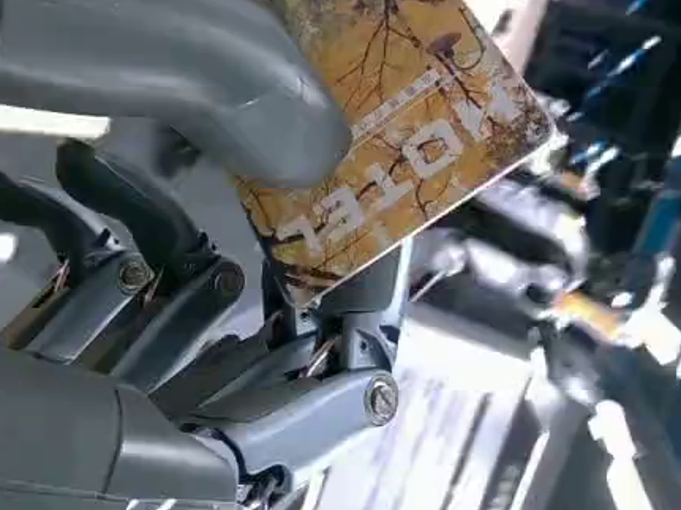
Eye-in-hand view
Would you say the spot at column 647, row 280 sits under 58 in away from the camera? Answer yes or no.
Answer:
No.
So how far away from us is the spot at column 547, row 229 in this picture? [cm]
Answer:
202.0
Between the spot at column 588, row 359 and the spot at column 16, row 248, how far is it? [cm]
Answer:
382.8
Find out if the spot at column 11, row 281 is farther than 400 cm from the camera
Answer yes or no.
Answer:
No.
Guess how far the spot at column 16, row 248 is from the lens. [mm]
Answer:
1726
